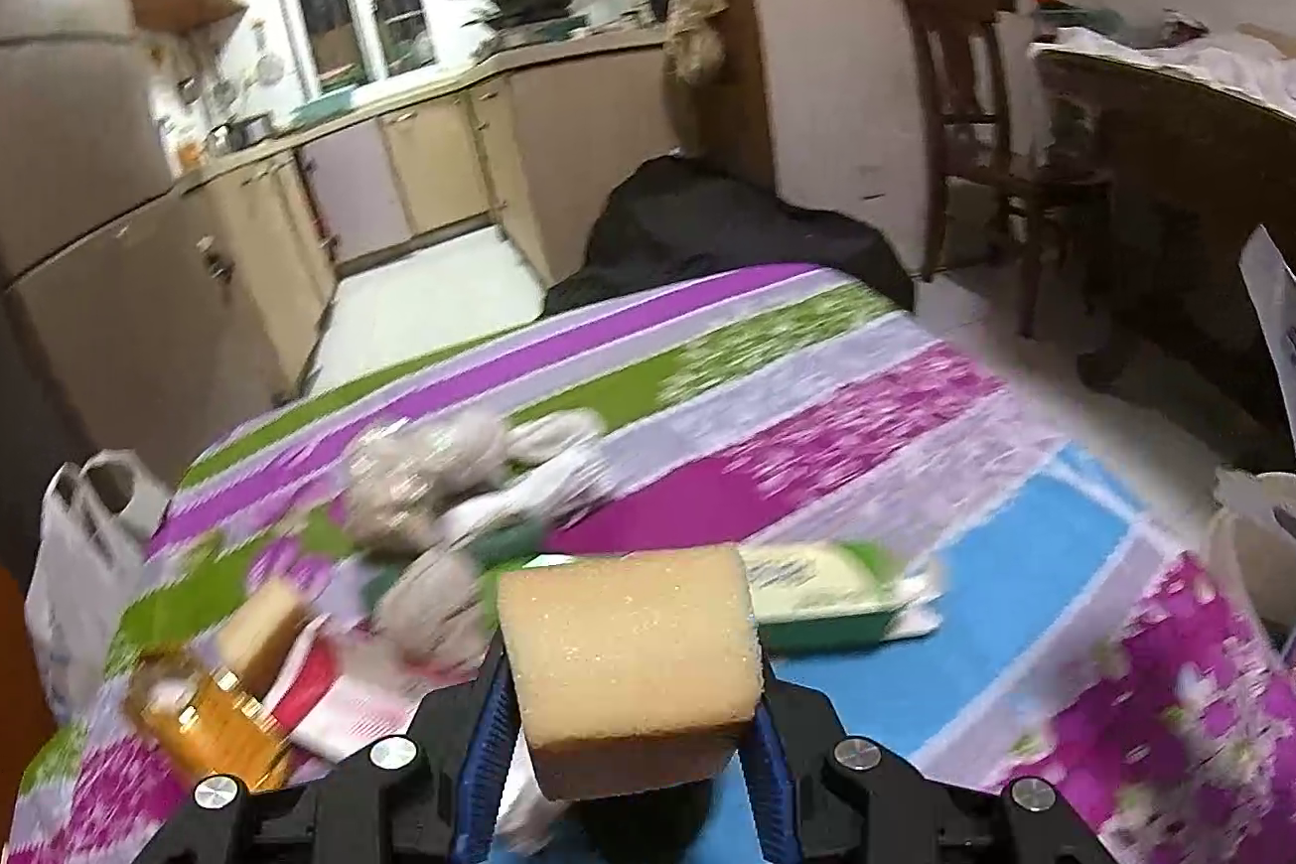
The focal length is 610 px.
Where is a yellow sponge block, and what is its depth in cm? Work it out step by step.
Position in the image: (628, 656)
Opposite edges: (516, 692), (761, 648)
Apparent size = √((761 - 516)² + (692 - 648)²) = 249 px
Actual size ≈ 3.8 cm
Depth = focal length · actual size / apparent size = 610 · 3.8 / 249 = 9.3 cm
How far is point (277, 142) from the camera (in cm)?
180.3
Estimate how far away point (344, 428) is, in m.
0.398
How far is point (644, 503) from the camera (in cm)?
28.8
